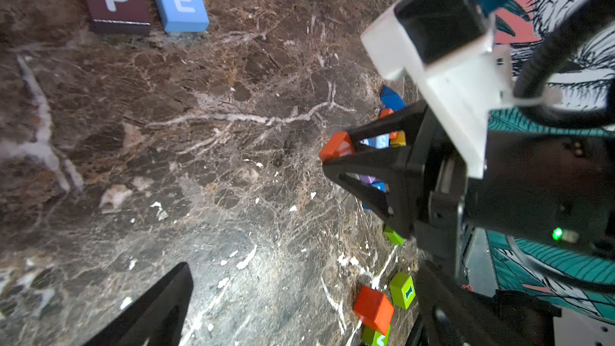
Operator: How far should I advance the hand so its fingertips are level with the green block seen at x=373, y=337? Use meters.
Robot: approximately 0.075 meters
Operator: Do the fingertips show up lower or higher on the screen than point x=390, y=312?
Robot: higher
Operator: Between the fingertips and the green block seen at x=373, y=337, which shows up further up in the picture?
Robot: the fingertips
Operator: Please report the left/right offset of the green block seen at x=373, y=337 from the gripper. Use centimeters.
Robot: 8.0 centimeters right
